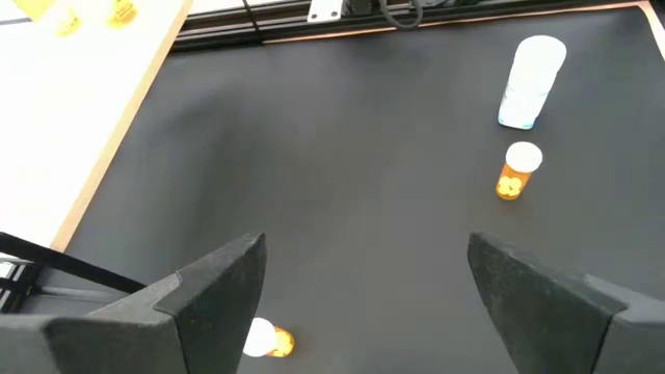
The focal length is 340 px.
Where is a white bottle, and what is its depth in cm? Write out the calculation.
Position in the image: (541, 50)
Endpoints: (510, 73), (549, 90)
Size in pixels = √((549 − 510)² + (90 − 73)²) = 43 px
Actual size ≈ 3.9 cm
Distance from the camera = focal length × actual size / size in pixels = 340 × 3.9 / 43 = 30.8 cm
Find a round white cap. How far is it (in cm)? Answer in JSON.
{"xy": [262, 338], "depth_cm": 25.2}
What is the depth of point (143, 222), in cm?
40.6
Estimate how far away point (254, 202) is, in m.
0.39
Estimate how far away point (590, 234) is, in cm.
29.8
